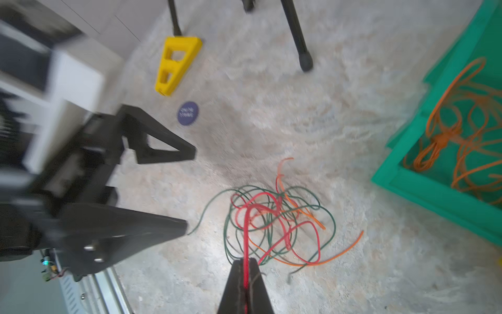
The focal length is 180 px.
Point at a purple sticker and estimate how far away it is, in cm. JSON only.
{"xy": [187, 112], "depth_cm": 36.4}
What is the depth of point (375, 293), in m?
0.204
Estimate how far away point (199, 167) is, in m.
0.327
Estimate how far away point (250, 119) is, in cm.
31.1
